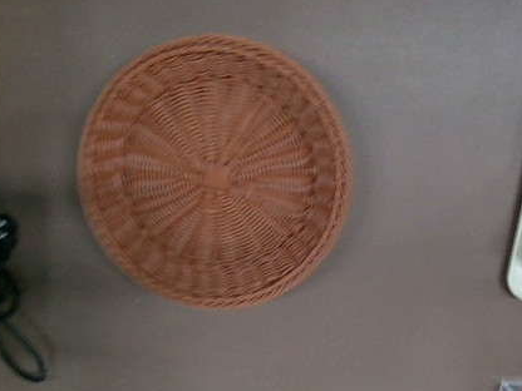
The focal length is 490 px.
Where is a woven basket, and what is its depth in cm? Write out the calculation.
Pixel: (216, 158)
Edge pixels: (78, 171), (350, 171)
Size in the image = 350 - 78 = 272 px
True size ~ 29.3 cm
Distance = focal length * true size / size in the image = 490 * 29.3 / 272 = 52.8 cm
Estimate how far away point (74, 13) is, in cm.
52.5
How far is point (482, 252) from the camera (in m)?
0.607
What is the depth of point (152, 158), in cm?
56.1
